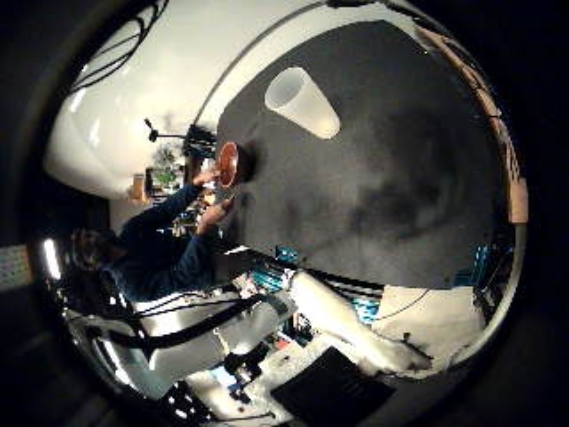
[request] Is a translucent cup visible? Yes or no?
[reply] yes
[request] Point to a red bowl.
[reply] 228,162
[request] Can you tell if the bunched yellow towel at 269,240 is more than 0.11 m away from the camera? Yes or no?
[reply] bunched yellow towel not visible
